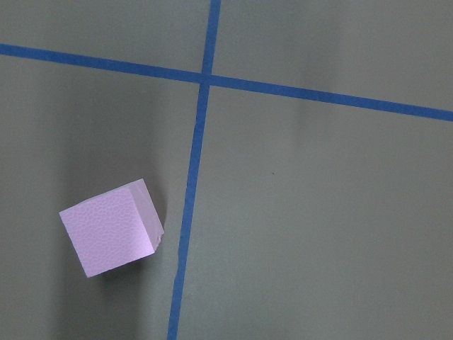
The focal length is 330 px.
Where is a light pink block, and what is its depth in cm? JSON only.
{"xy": [114, 228], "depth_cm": 27.3}
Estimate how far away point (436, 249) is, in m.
0.359
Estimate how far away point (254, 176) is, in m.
0.339
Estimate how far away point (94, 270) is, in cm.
27.5
